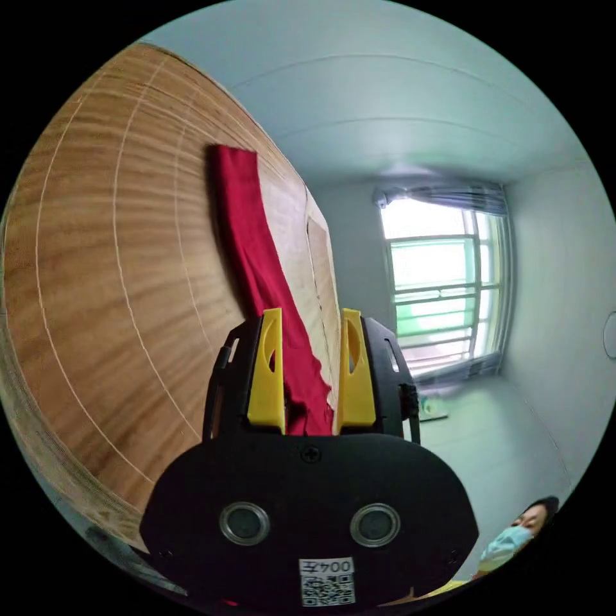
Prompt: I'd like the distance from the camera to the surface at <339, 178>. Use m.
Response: Approximately 1.597 m

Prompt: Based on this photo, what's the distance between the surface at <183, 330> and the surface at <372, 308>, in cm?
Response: Approximately 223.8 cm

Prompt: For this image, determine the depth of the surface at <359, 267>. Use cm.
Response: Approximately 204.6 cm

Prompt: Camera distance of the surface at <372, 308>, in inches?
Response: Approximately 86.5 in

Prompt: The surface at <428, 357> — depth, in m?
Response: Approximately 2.404 m

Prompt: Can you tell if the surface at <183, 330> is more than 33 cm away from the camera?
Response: No

